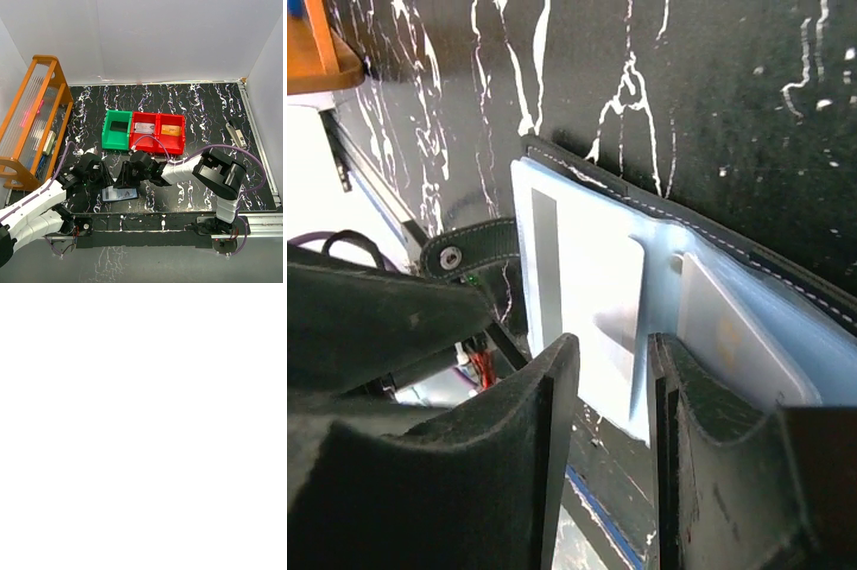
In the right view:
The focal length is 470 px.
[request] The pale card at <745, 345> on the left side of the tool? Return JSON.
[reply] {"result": false}
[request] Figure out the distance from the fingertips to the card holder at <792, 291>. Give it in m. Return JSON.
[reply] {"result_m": 0.064}
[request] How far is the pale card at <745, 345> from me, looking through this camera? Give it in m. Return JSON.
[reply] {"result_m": 0.106}
